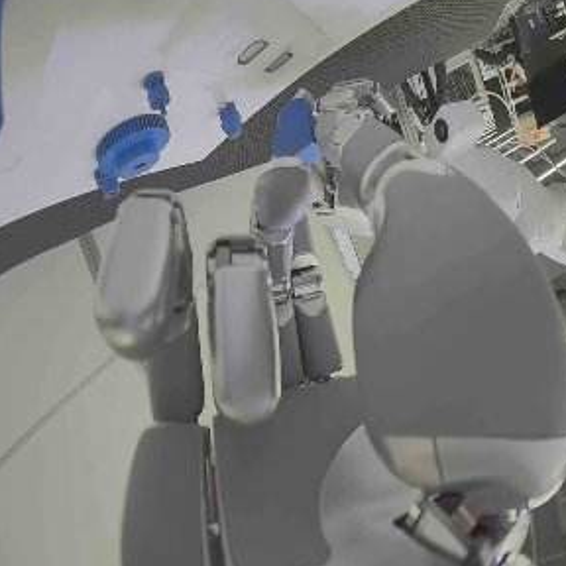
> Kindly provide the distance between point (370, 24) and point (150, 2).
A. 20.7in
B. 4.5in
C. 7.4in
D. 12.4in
C
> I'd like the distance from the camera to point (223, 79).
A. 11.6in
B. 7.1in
B
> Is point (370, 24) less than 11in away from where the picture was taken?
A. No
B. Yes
B
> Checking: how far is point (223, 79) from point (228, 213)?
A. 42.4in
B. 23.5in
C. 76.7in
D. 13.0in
A
